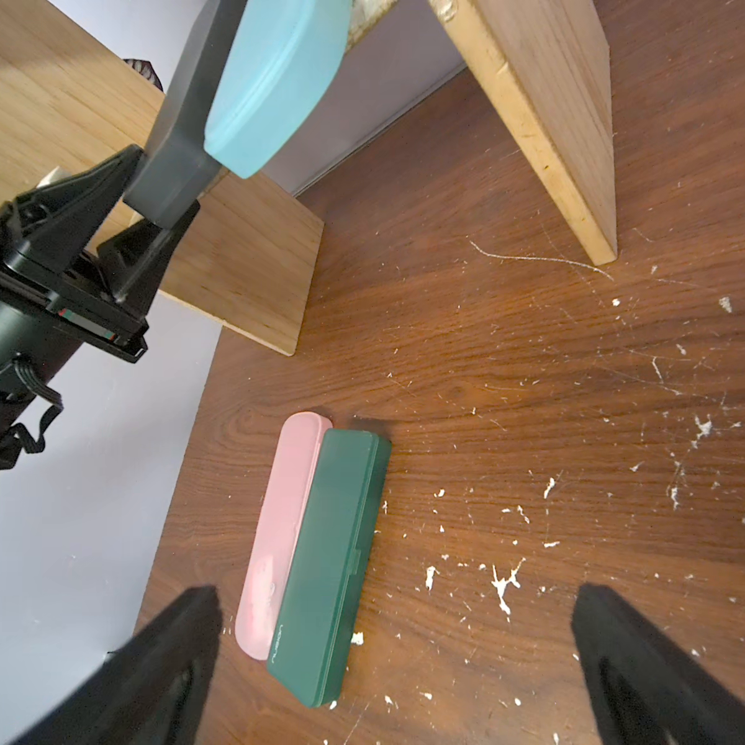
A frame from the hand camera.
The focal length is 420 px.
Q: The pink case at (300, 438) — depth?
1) 18 inches 2) 10 inches 3) 5 inches
A: 1) 18 inches
Q: how far is the end teal case at (320, 603) in front of gripper along the direction its pointing
1) 6 inches 2) 4 inches
A: 1) 6 inches
Q: The pink case at (300, 438), left of the hand or right of it?
1) right 2) left
A: 2) left
Q: Give the lateral move that would center the gripper on the end teal case at (320, 603).
1) 2 inches to the right 2) 2 inches to the left
A: 2) 2 inches to the left
